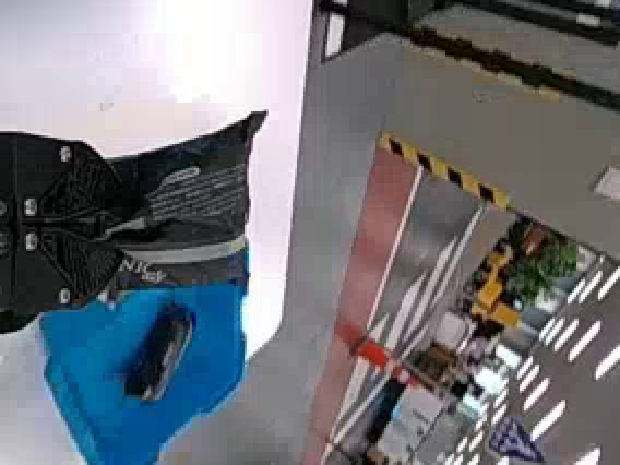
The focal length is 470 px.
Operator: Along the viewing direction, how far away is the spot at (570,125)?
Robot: Approximately 7.1 feet
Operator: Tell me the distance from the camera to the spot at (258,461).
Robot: Approximately 14.5 feet
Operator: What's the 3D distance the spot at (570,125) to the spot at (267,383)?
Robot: Approximately 8.5 feet
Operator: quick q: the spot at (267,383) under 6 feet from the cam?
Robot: No
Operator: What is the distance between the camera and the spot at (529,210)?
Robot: Approximately 8.1 feet
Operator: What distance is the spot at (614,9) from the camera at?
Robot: Approximately 6.7 feet
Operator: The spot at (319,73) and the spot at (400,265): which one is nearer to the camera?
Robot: The spot at (319,73)
